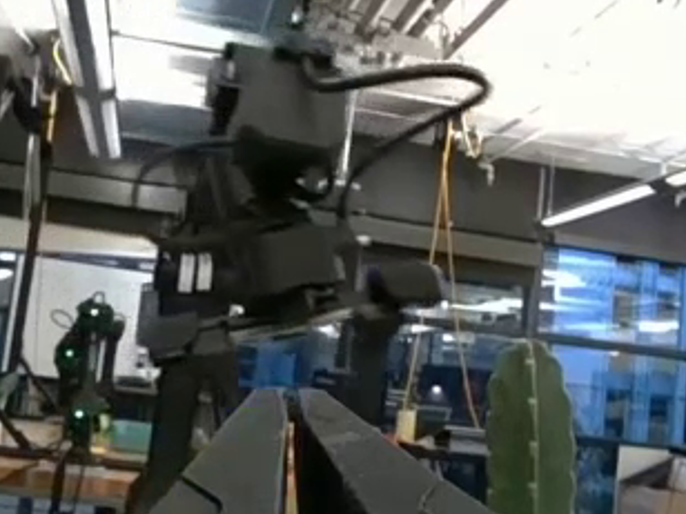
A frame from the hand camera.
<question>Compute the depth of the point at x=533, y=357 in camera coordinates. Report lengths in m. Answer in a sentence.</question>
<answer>Its depth is about 0.6 metres.</answer>
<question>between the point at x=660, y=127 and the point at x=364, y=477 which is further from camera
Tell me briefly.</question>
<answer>Farther: the point at x=660, y=127</answer>
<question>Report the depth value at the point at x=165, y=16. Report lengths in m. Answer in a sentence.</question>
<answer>It's roughly 4.0 metres from the lens.</answer>
